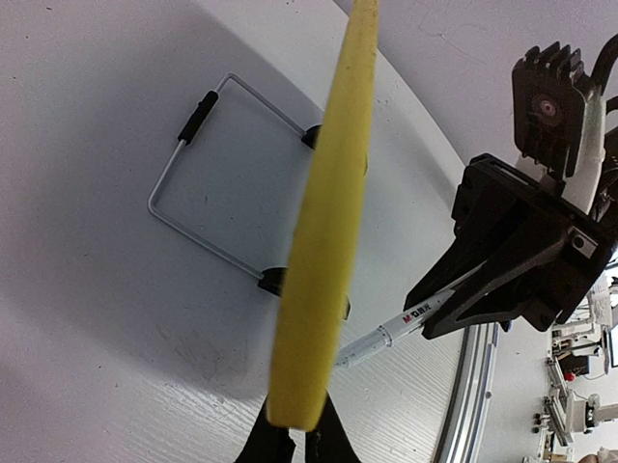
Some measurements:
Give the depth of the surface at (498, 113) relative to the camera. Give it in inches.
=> 21.4 in
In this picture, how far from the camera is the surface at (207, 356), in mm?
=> 201 mm
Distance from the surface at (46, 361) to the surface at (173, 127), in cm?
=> 19.0 cm
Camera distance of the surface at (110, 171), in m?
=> 0.198 m
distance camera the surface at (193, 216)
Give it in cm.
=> 22.8 cm
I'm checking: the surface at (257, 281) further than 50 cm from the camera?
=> No
